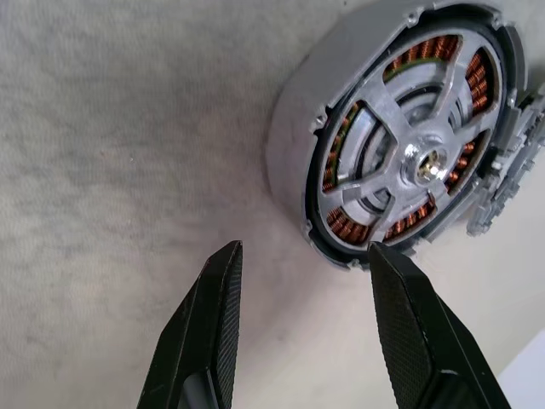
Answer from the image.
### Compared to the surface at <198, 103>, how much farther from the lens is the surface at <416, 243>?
59 mm

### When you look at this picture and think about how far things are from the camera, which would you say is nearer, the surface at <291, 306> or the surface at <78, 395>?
The surface at <78, 395>

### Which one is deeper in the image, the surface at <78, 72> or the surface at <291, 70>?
The surface at <291, 70>

